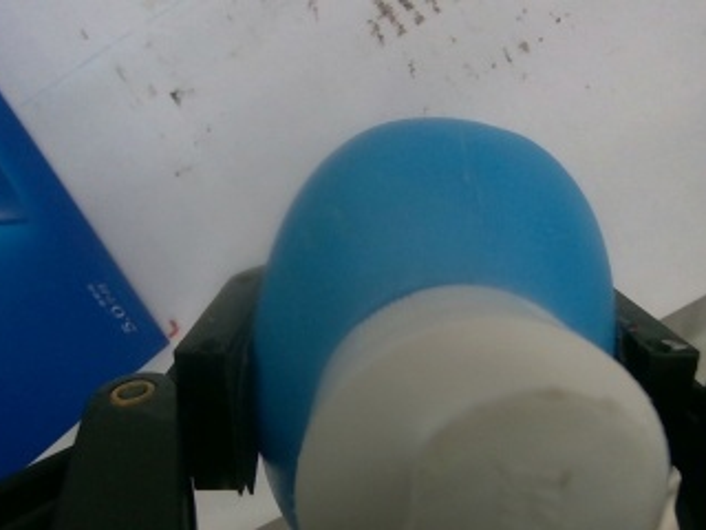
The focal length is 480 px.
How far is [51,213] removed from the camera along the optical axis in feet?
0.83

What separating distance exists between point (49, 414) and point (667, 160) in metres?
0.34

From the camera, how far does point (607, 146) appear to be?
0.881 feet

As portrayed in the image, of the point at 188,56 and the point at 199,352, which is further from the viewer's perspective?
the point at 188,56

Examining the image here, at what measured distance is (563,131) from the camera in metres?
0.27

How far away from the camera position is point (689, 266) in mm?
281

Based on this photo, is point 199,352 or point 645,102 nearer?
point 199,352

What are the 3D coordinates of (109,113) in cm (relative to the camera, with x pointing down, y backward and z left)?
(-8.5, -27.0, 13.6)

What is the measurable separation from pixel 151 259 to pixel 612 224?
0.27 m

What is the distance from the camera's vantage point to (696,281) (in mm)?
283

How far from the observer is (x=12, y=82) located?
26.8cm

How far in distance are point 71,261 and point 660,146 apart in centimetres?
32.8

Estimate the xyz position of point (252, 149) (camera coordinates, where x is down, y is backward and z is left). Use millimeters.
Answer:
(-66, -272, 57)

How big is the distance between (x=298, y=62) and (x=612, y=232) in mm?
205

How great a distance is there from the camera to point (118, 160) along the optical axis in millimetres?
275

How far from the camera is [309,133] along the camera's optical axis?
0.27 m

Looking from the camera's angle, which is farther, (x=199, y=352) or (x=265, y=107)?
(x=265, y=107)

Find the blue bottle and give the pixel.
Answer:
(437, 221)
